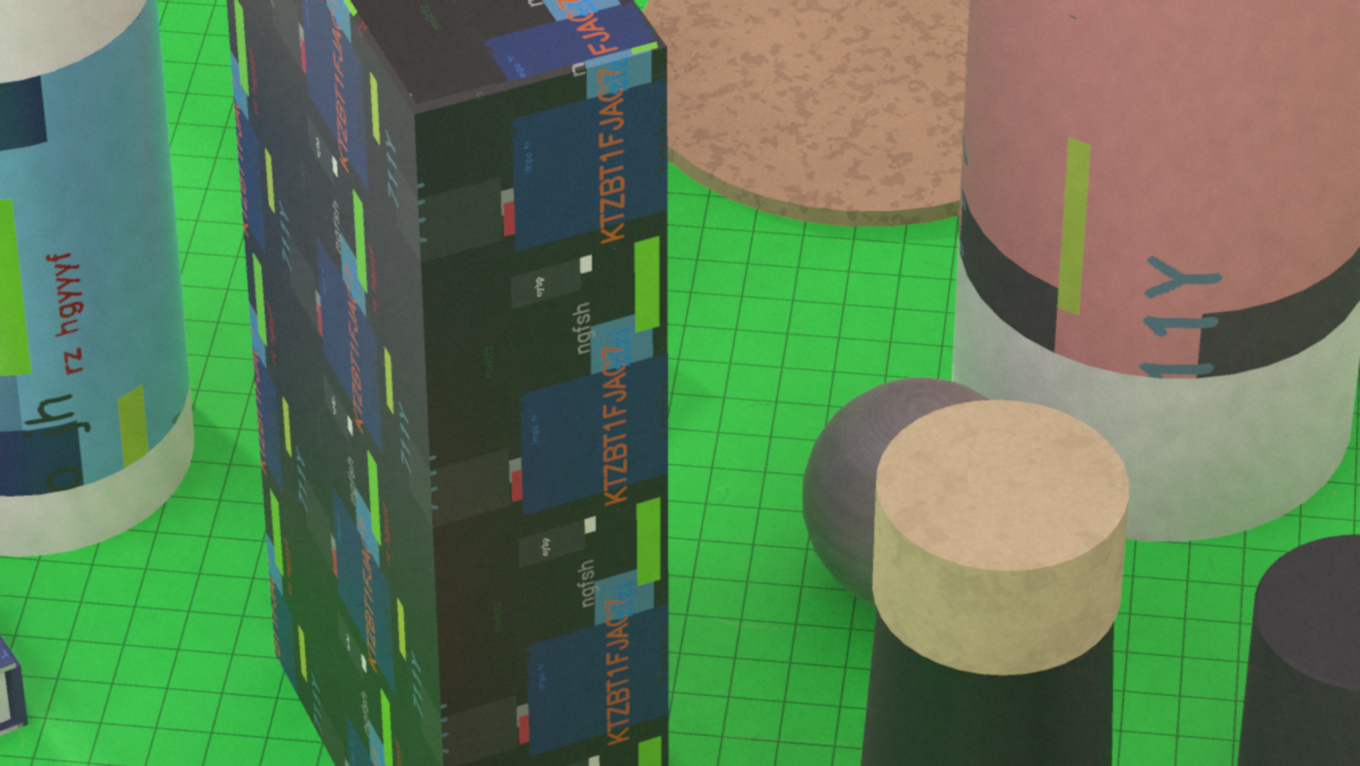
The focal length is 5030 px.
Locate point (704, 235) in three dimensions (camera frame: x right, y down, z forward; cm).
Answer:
(0.5, -2.9, 99.3)

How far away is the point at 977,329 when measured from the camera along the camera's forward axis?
0.92m

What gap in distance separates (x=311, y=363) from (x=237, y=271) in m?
0.17

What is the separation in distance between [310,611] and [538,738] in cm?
7.0

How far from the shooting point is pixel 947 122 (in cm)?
101.3

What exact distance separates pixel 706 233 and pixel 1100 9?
0.16 meters

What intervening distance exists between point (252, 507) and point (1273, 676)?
0.20 metres

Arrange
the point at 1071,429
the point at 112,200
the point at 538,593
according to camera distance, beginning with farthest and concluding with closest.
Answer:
the point at 112,200 → the point at 538,593 → the point at 1071,429

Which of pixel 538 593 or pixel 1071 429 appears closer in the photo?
pixel 1071 429

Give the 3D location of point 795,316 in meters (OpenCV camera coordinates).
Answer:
(0.022, -0.013, 0.974)

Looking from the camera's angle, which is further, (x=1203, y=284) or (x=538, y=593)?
(x=1203, y=284)

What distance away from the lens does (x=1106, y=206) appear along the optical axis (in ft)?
2.88

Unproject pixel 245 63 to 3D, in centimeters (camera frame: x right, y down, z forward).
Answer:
(-7.0, -5.1, 80.6)

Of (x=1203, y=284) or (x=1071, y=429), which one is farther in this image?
(x=1203, y=284)

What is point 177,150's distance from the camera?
1013 mm

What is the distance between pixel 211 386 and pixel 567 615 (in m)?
0.18

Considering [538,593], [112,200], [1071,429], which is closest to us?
[1071,429]

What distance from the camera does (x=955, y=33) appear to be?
1035mm

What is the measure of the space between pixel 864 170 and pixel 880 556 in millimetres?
408

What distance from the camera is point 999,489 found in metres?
0.59

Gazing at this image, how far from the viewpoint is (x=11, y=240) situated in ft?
2.87

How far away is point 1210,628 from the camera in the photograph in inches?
35.79

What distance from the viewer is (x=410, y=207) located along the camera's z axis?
736 mm
